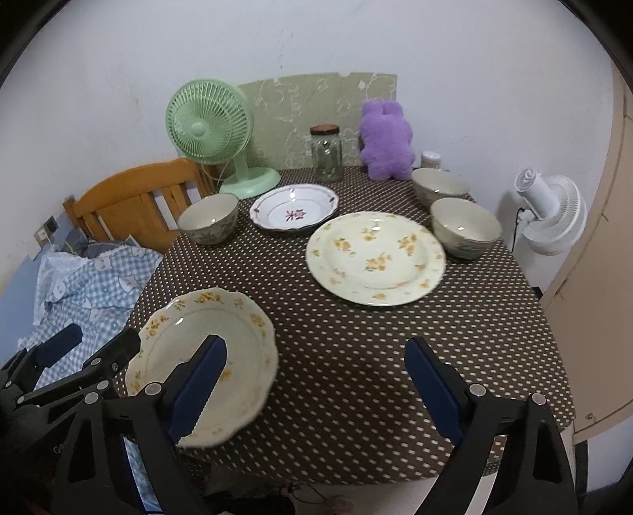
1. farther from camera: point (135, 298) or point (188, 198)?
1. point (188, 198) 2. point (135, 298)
1
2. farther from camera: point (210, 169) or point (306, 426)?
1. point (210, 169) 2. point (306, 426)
1
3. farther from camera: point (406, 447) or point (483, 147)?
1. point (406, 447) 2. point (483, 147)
2
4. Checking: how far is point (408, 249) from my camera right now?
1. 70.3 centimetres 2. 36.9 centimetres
2
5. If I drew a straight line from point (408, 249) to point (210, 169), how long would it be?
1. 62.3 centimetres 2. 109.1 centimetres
1
